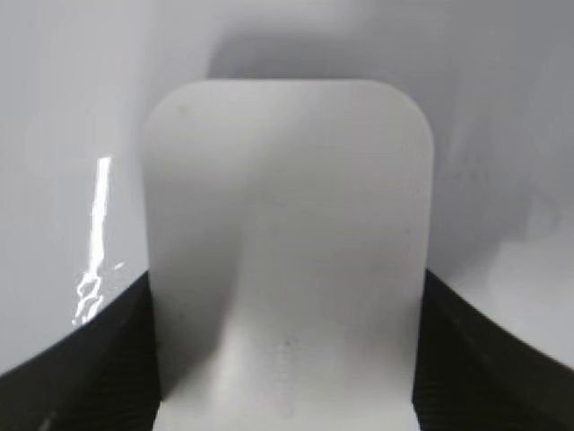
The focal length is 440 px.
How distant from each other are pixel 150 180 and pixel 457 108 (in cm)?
7.9

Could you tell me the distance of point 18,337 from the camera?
0.611 ft

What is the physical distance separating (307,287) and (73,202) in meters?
0.10

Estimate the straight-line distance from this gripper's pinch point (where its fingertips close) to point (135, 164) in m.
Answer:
0.06

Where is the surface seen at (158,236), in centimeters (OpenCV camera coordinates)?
(-2.8, 0.8, 9.6)

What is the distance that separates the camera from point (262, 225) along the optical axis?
95 mm

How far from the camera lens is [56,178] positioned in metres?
0.15

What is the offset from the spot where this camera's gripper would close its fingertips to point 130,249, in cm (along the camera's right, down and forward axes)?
(-5.5, -0.8, 3.5)

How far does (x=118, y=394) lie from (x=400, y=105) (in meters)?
0.08

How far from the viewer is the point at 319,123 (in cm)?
9.1

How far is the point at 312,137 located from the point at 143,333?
54 millimetres

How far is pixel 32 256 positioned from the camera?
0.17m

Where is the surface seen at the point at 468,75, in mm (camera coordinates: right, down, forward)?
(45, -31, 112)

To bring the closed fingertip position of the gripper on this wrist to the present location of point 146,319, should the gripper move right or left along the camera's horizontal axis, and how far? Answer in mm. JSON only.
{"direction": "left", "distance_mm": 29}

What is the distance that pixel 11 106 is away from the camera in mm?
146

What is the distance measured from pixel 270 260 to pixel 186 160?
2.8 cm

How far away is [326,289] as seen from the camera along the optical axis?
0.10 m

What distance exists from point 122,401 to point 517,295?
0.357 ft

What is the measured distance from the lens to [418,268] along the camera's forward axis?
0.10 metres

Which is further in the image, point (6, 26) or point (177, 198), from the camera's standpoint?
point (6, 26)

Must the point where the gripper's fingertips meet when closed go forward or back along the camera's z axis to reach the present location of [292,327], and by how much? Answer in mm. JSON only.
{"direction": "back", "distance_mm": 22}

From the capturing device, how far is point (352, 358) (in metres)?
0.10

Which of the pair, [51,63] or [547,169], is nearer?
[547,169]

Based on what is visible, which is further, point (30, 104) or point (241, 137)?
point (30, 104)

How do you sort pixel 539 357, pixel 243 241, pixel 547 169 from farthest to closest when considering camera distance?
pixel 547 169 > pixel 243 241 > pixel 539 357

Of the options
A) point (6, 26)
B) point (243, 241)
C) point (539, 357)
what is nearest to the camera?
point (539, 357)

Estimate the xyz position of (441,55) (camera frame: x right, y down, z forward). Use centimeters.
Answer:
(3.8, -3.6, 11.1)
